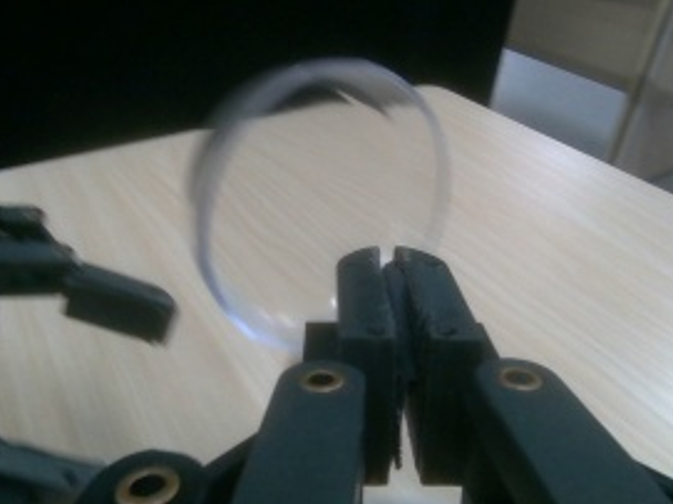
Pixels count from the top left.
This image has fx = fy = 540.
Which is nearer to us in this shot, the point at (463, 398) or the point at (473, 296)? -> The point at (463, 398).
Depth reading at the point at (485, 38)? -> About 1.248 m.
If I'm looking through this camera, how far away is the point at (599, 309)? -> About 0.334 m.
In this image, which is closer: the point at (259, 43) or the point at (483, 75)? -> The point at (259, 43).
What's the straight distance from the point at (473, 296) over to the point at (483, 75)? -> About 1.102 m.
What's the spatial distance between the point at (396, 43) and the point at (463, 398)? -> About 1.256 m.
